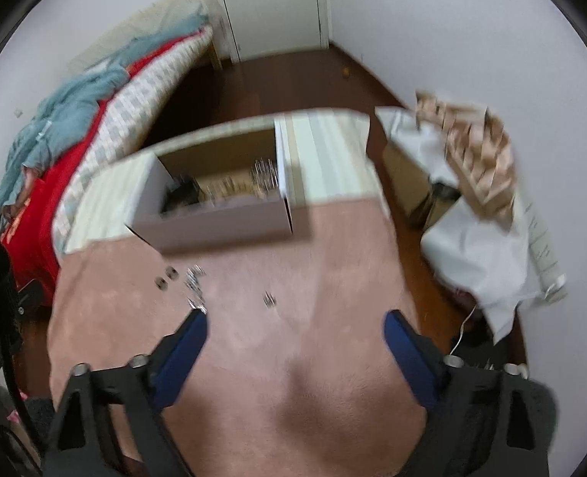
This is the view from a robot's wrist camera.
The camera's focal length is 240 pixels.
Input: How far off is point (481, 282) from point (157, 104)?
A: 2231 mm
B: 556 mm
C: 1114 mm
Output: C
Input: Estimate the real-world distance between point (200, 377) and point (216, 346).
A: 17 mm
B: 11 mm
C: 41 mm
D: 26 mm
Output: C
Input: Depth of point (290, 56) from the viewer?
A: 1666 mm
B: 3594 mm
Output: A
